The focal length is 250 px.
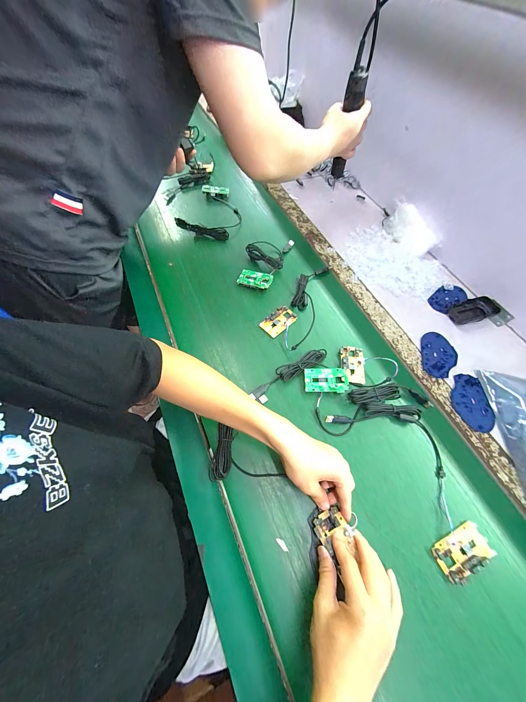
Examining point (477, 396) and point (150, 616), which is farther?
point (477, 396)

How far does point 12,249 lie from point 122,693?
1.816ft

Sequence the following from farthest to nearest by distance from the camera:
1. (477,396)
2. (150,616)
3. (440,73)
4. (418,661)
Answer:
(440,73) > (477,396) > (418,661) > (150,616)

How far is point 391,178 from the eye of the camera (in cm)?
80.6

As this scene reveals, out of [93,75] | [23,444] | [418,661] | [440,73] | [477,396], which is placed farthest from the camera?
[440,73]

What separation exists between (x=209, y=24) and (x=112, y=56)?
138 millimetres

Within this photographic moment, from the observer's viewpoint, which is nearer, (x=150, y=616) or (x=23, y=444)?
(x=23, y=444)

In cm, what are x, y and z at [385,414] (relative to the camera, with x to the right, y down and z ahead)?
(21.9, 11.3, 44.5)

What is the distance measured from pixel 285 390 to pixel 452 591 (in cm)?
35.4

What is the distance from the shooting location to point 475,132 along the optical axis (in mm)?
552

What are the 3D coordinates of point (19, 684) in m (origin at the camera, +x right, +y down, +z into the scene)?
(-0.138, 0.189, 0.141)

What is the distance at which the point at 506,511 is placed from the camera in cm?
38.9

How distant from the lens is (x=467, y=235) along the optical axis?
61.0cm

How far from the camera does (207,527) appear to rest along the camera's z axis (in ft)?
1.15

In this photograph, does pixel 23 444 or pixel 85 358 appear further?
pixel 85 358

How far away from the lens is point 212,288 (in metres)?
0.58

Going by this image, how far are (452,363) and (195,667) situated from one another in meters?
0.71

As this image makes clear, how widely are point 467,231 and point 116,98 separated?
761 mm

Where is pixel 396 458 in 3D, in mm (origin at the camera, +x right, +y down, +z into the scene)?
(225, 180, 419)

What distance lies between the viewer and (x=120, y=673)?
20.7 centimetres

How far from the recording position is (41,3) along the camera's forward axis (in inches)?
11.56

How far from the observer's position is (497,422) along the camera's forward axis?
45.8 cm

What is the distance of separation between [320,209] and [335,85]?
661mm
